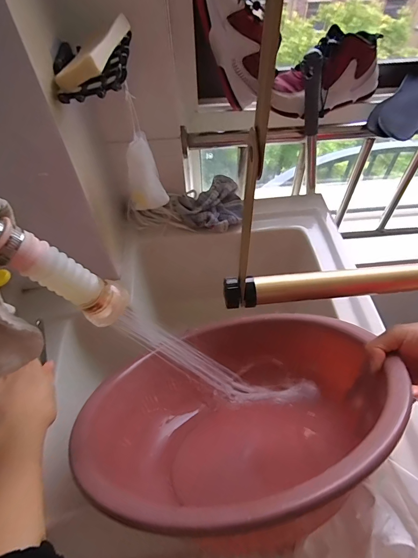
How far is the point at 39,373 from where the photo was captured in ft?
1.182

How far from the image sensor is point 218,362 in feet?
1.754

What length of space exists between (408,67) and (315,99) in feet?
0.965

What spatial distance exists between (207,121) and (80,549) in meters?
0.736

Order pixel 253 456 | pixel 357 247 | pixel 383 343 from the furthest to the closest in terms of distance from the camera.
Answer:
pixel 357 247, pixel 253 456, pixel 383 343

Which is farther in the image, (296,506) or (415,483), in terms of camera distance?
(415,483)

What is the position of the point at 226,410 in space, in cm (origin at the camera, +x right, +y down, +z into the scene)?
(2.7, 20.0, 49.1)

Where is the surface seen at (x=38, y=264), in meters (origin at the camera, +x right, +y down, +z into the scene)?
(-0.119, -0.010, 0.226)

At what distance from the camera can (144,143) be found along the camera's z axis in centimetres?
44.3

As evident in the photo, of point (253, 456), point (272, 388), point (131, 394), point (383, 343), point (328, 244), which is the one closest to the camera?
point (383, 343)

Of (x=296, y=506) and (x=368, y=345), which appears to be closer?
(x=296, y=506)

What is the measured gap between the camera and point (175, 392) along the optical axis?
0.501 meters

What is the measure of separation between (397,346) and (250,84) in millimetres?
537

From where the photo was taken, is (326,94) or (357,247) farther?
(357,247)

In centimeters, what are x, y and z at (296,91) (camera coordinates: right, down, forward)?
(17.0, -36.6, 63.1)

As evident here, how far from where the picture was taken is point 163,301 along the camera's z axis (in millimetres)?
703

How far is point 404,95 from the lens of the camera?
691 millimetres

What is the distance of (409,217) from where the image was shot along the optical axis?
1079mm

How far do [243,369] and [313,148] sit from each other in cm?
46.9

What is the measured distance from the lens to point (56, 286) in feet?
0.794

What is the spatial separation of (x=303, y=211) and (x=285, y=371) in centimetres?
34.8

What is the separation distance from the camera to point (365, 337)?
0.397 meters

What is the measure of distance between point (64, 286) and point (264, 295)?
18.7cm
